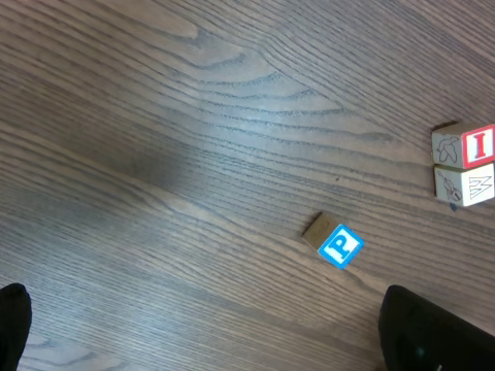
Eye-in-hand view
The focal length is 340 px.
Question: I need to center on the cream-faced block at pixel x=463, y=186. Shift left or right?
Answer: Right.

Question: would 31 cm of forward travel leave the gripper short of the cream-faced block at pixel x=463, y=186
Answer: No.

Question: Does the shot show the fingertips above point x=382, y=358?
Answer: Yes.

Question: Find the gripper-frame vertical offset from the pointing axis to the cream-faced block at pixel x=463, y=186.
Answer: 4.8 cm down.

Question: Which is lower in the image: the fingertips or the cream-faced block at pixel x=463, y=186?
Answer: The fingertips.

